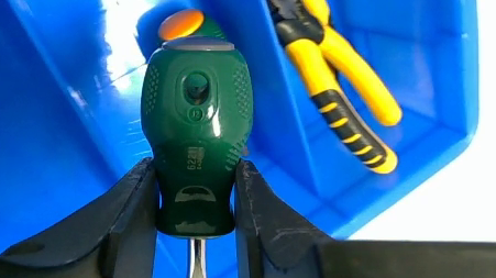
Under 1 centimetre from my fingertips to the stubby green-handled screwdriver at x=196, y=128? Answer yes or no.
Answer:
No
